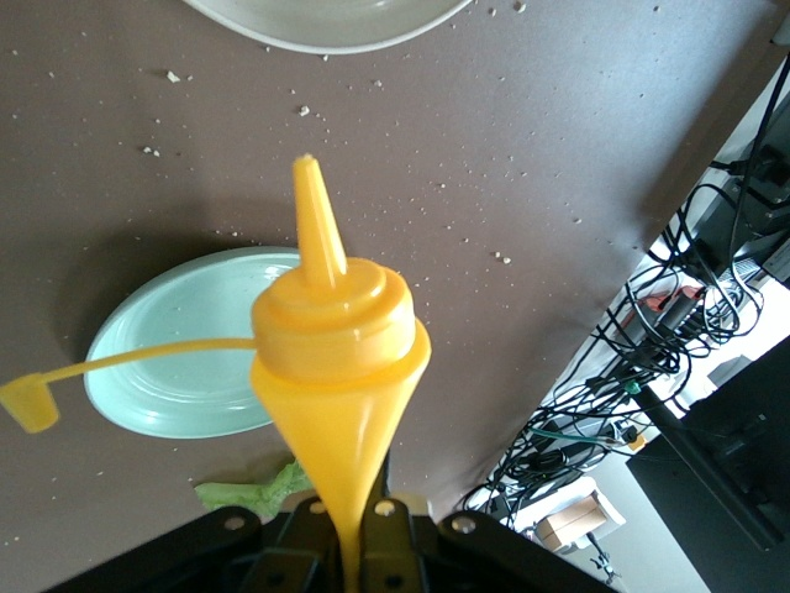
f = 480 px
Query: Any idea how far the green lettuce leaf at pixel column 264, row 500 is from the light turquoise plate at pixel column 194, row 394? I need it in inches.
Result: It's about 9.4 inches.
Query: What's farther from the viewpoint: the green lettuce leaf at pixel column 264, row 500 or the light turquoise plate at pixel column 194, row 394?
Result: The green lettuce leaf is the more distant one.
